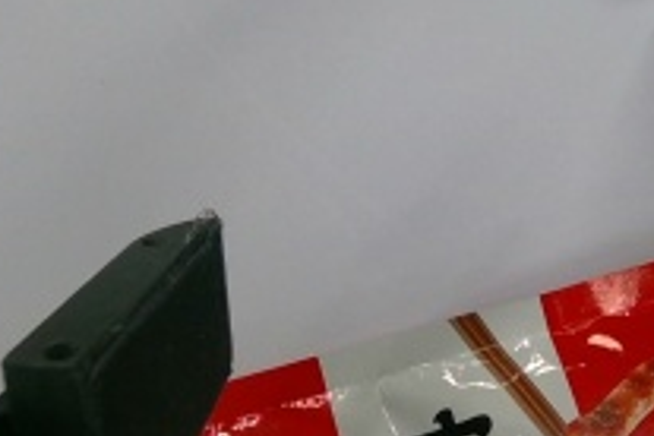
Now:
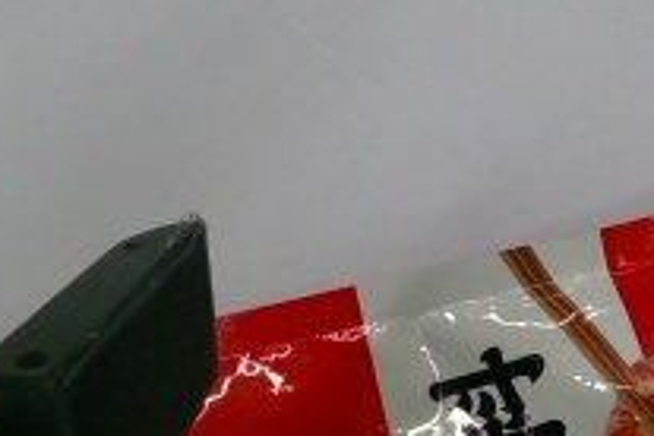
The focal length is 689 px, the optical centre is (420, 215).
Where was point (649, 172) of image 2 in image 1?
[587, 234]
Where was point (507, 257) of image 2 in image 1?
[456, 323]
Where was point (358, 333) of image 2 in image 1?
[322, 399]
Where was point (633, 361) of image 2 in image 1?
[570, 419]
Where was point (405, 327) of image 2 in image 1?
[365, 391]
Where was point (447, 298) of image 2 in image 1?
[403, 363]
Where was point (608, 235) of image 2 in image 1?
[547, 300]
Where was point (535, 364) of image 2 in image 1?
[483, 424]
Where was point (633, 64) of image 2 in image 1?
[571, 132]
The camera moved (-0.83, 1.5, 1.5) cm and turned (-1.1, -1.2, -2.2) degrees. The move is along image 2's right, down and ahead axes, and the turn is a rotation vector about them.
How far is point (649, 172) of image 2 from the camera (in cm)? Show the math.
In image 1: (587, 234)
Lens distortion: small
With the camera's turn undone = (587, 234) rotated by (1.1, 1.2, 2.2) degrees = (602, 228)
Parallax in y = 228 − 172 = 56 px
Pixels from centre = 228 − 215 = 13 px
Depth = (focal length × move down − pixels from centre × move ahead) ÷ parallax = (689 × 1.5 − 13 × 1.5) ÷ 56 = (1033.5 − 19.5) ÷ 56 = 1014 ÷ 56 = 18.1 cm
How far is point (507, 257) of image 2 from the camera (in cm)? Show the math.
In image 1: (456, 323)
Lens distortion: small
With the camera's turn undone = (456, 323) rotated by (1.1, 1.2, 2.2) degrees = (466, 311)
Parallax in y = 311 − 257 = 54 px
Pixels from centre = 311 − 215 = 96 px
Depth = (focal length × move down − pixels from centre × move ahead) ÷ parallax = (689 × 1.5 − 96 × 1.5) ÷ 54 = (1033.5 − 144) ÷ 54 = 889.5 ÷ 54 = 16.5 cm
